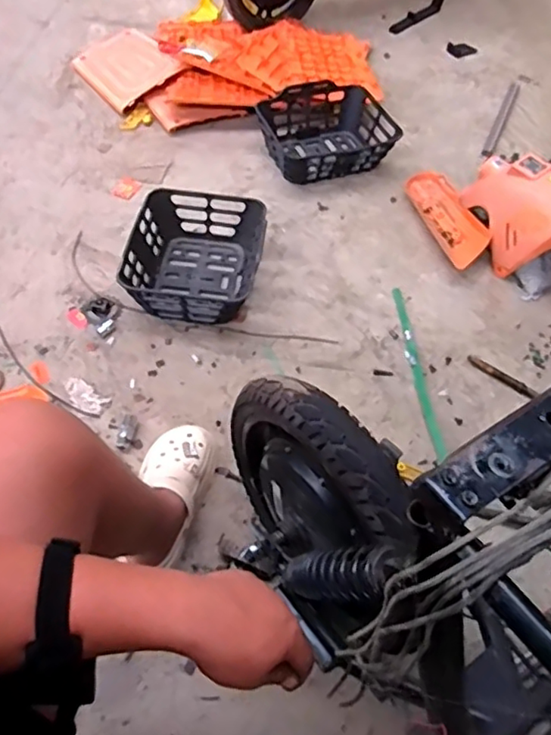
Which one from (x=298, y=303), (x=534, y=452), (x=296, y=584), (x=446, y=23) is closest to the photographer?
(x=534, y=452)

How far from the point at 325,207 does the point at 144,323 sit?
0.626 meters

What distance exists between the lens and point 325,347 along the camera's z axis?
1289 millimetres

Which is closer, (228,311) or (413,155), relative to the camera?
(228,311)

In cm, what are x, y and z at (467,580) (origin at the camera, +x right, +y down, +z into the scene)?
(10.9, 12.1, 33.7)

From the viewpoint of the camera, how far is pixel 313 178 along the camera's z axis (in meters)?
1.625

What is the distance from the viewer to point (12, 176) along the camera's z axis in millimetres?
1600

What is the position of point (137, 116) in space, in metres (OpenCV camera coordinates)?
(-0.425, -0.769, 1.802)

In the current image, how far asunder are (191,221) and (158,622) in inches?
46.99

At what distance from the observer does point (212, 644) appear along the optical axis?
15.97 inches

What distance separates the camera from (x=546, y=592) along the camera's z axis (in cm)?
101.8

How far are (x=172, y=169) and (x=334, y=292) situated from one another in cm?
64.7

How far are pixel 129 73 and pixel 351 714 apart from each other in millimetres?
1896

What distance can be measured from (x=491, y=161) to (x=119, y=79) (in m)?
1.190

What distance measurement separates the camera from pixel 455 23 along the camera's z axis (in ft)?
7.834

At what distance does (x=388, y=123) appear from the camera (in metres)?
1.744

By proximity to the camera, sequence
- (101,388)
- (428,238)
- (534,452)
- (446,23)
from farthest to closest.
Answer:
1. (446,23)
2. (428,238)
3. (101,388)
4. (534,452)

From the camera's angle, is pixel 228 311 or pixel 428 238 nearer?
pixel 228 311

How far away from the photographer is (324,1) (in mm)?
2540

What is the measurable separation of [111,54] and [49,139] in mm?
472

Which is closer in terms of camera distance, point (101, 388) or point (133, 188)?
point (101, 388)

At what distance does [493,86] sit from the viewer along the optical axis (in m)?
2.105

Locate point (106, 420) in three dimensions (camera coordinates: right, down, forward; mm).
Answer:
(-328, 103, 1117)
